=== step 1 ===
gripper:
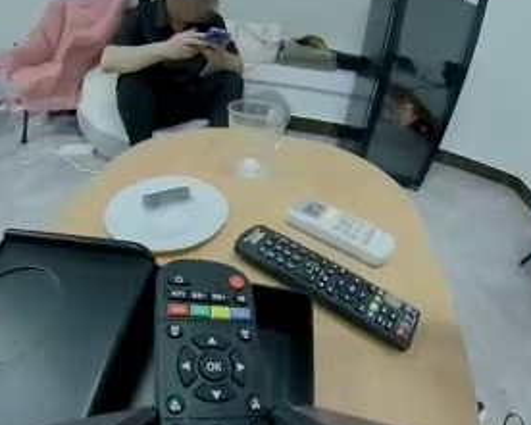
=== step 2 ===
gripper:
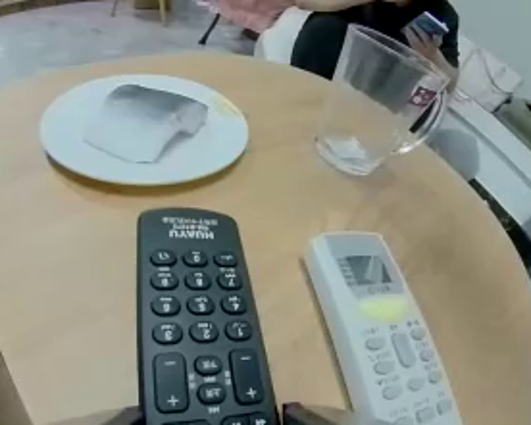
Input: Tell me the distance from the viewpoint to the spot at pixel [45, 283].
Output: 10.9 centimeters
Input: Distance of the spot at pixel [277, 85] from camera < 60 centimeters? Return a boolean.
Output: true
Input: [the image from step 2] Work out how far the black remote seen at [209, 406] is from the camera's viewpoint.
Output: 8.2 centimeters
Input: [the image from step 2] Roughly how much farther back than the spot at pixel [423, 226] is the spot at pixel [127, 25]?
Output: 156.4 centimeters
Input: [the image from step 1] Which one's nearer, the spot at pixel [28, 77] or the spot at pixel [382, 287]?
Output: the spot at pixel [382, 287]
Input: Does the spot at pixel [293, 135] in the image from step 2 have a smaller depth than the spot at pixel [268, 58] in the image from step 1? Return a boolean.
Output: true
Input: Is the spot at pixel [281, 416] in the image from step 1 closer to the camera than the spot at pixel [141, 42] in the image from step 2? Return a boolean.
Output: true
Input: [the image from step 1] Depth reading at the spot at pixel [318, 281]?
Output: 26.9 centimeters
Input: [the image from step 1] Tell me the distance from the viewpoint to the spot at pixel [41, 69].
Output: 128.7 centimeters
